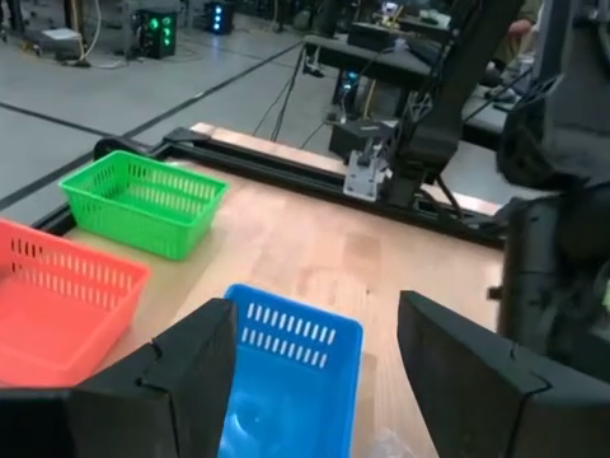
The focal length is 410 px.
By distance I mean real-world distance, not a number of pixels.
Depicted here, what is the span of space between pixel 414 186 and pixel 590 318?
1.186 ft

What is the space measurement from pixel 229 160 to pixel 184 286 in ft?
0.93

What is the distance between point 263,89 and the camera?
4.20m

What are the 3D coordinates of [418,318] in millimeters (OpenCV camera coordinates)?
(25, 20, 94)

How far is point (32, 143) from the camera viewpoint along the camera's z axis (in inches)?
89.15

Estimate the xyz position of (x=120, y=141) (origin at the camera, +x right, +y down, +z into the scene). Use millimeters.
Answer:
(-256, -120, 553)

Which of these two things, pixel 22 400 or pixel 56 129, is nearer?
pixel 22 400

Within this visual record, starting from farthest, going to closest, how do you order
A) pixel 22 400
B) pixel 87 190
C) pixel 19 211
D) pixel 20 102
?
pixel 20 102
pixel 19 211
pixel 87 190
pixel 22 400

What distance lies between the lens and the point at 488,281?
0.54m

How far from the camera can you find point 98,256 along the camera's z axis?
1.081ft

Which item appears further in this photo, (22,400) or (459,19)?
(459,19)

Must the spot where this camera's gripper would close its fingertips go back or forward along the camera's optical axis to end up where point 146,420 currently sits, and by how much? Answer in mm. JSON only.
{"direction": "back", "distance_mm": 60}

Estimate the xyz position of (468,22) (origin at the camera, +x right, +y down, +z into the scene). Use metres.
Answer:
(0.180, -0.229, 0.468)

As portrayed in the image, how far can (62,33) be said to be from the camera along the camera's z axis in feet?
11.89

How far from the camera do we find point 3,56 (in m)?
3.37

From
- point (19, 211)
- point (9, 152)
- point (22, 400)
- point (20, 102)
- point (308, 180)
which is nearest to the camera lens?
point (22, 400)

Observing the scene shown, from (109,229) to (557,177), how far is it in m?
0.40

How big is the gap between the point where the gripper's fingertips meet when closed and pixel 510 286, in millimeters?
236

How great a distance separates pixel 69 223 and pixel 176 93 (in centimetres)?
340.4

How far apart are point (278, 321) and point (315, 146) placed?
2832mm

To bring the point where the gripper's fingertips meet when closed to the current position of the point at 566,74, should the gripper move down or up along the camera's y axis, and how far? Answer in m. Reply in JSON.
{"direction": "up", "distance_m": 0.130}

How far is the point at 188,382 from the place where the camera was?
65 millimetres

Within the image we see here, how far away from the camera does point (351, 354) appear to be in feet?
1.03

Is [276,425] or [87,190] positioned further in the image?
[87,190]

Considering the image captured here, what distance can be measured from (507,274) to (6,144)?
2663mm

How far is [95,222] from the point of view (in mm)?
421

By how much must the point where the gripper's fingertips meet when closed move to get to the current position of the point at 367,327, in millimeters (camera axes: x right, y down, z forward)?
(59, 78, 305)
